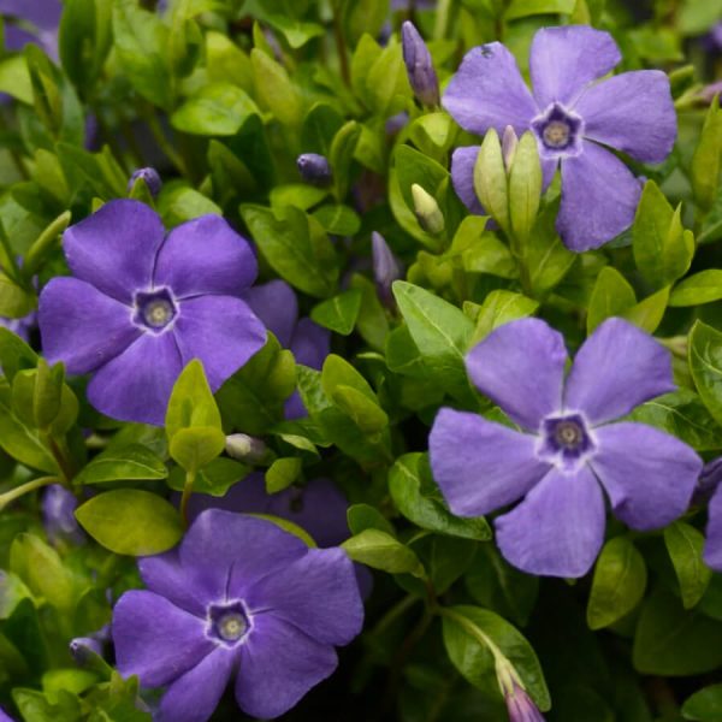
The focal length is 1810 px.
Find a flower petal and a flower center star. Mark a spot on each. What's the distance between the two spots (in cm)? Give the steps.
Flower petal: pixel (235, 551), depth ≈ 20.8 cm
Flower center star: pixel (558, 132), depth ≈ 21.7 cm
Difference in the image plane ≈ 6.2 cm
Depth difference = 21.7 - 20.8 = 0.9 cm
Distance = √(difference in the image plane² + depth difference²) = √(6.2² + 0.9²) = 6.3 cm
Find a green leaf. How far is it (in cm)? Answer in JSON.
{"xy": [437, 333], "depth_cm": 20.4}
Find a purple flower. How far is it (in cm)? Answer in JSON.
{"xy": [562, 444], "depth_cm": 19.6}
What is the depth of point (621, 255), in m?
0.232
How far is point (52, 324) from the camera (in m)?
0.212
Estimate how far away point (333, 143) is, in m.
0.228
